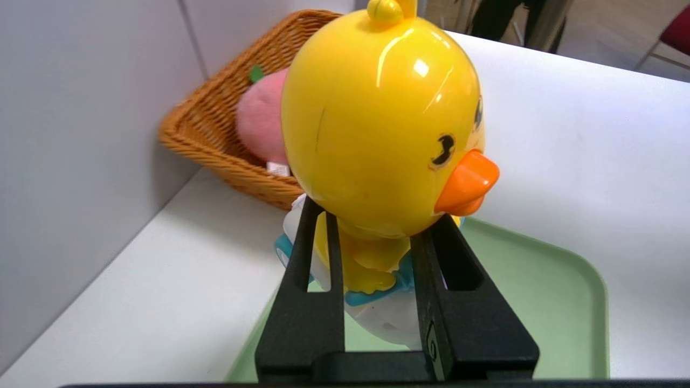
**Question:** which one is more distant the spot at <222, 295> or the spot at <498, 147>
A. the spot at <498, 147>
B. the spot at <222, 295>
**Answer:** A. the spot at <498, 147>

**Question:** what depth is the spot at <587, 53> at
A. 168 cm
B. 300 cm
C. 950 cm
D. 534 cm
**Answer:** A. 168 cm

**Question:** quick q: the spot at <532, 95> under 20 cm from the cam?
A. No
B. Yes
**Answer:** A. No

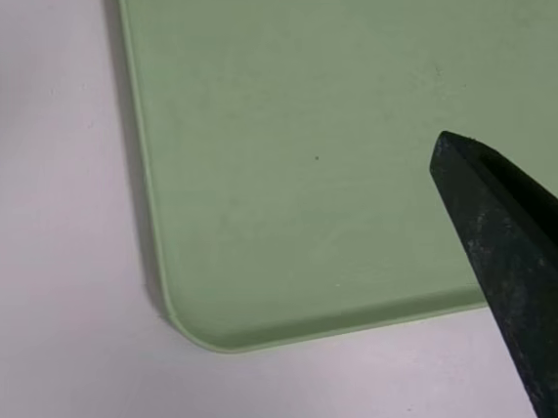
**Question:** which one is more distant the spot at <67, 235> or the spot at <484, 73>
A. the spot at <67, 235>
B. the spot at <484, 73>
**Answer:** B. the spot at <484, 73>

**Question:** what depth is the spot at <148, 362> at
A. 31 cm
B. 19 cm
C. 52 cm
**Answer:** A. 31 cm

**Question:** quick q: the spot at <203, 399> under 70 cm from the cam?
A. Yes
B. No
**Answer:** A. Yes

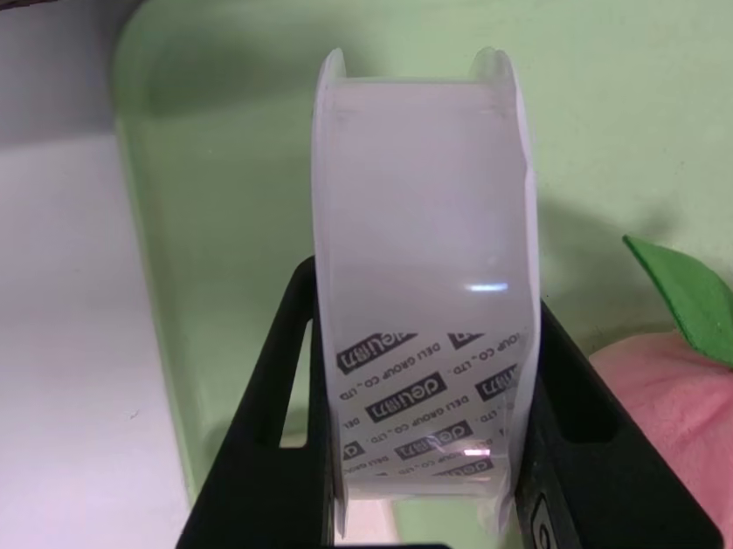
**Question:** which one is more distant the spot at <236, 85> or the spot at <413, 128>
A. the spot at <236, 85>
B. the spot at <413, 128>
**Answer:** A. the spot at <236, 85>

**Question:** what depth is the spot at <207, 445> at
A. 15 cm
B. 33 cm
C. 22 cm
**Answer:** C. 22 cm

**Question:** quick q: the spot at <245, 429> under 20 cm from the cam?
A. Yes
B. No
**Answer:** A. Yes

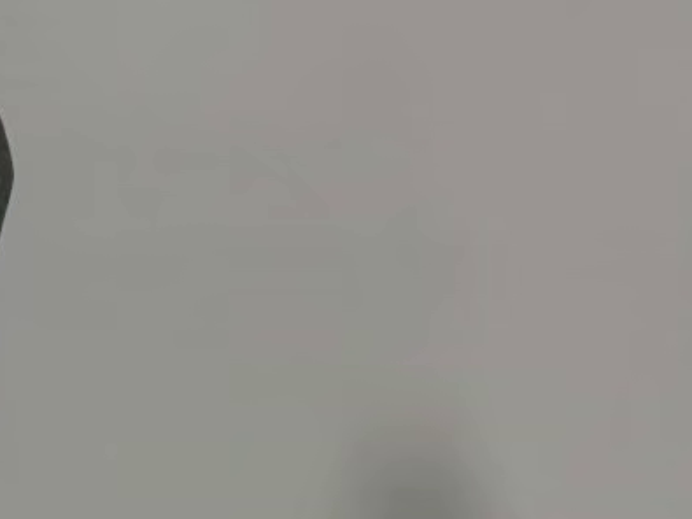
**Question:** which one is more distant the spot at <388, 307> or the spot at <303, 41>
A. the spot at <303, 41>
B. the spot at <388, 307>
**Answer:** A. the spot at <303, 41>

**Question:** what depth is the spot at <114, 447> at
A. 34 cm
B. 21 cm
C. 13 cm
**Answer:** B. 21 cm

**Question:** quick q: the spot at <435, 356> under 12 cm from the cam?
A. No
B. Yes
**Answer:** A. No

